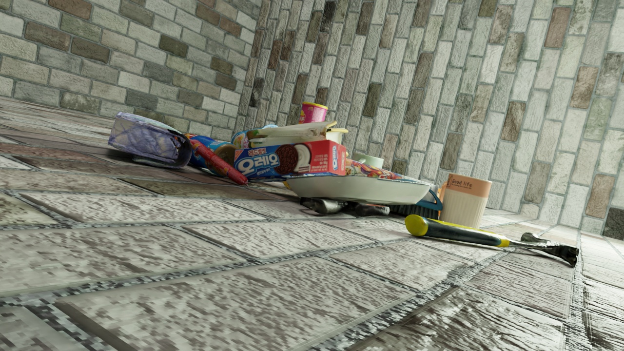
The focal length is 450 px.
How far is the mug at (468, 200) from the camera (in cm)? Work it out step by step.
Edges: (469, 176), (458, 224)
Real size across the view ≈ 9.9 cm
Size in pixels = √((469 − 458)² + (224 − 176)²) = 49 px
Depth = focal length × real size ÷ size in pixels = 450 × 9.9 ÷ 49 = 90.9 cm
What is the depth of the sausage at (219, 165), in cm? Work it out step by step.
Edges: (189, 140), (247, 185)
Real size across the view ≈ 12.8 cm
Size in pixels = √((247 − 189)² + (185 − 140)²) = 73 px
Depth = focal length × real size ÷ size in pixels = 450 × 12.8 ÷ 73 = 78.9 cm
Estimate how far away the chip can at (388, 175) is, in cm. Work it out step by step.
Edges: (345, 162), (435, 192)
Real size across the view ≈ 20.5 cm
Size in pixels = √((435 − 345)² + (192 − 162)²) = 95 px
Depth = focal length × real size ÷ size in pixels = 450 × 20.5 ÷ 95 = 97.1 cm
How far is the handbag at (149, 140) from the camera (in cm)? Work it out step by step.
Edges: (110, 130), (191, 155)
Real size across the view ≈ 15.4 cm
Size in pixels = √((191 − 110)² + (155 − 130)²) = 85 px
Depth = focal length × real size ÷ size in pixels = 450 × 15.4 ÷ 85 = 81.5 cm
